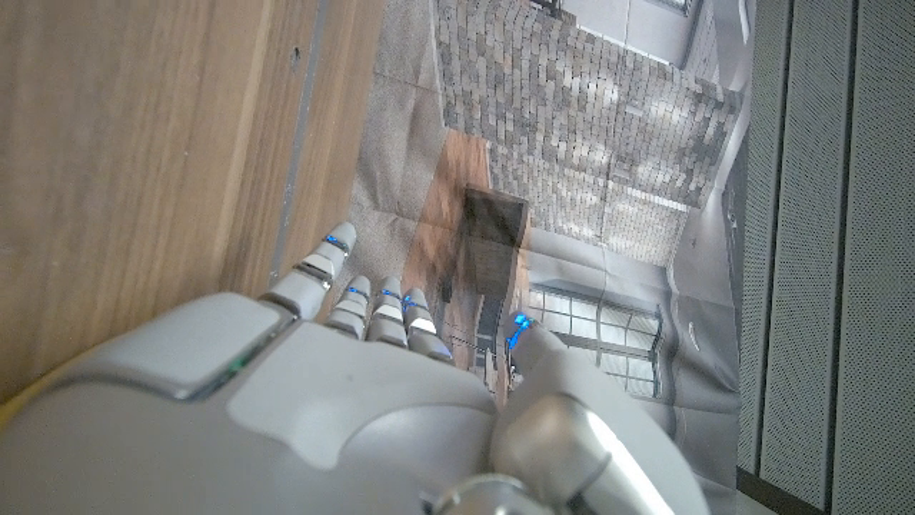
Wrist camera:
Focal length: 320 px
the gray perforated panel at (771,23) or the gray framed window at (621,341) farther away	gray perforated panel
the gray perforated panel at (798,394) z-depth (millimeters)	1141
